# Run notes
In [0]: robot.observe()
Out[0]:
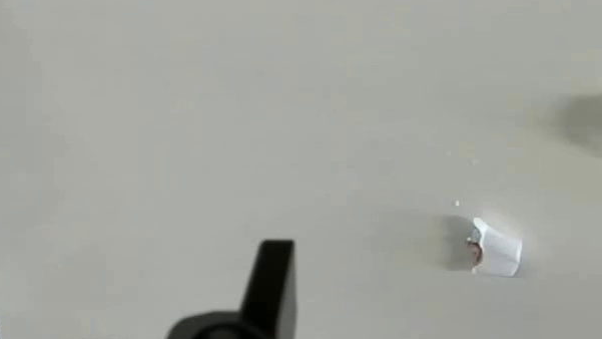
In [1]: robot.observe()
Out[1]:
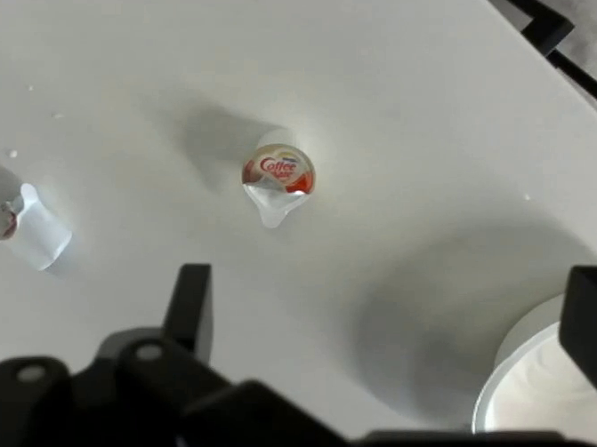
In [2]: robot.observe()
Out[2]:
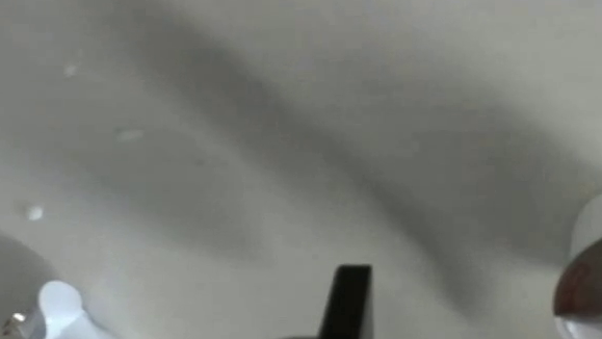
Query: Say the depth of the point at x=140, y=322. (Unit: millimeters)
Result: 202
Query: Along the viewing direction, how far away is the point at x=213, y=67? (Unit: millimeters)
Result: 170
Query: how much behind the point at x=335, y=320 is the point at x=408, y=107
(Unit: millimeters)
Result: 33
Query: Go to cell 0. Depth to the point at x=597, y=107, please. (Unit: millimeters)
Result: 462
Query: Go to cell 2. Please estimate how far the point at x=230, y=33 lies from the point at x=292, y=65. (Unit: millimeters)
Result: 14
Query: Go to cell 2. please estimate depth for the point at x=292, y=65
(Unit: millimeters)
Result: 166
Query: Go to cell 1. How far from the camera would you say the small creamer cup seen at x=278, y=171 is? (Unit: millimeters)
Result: 310
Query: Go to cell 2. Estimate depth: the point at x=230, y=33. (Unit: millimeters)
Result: 166
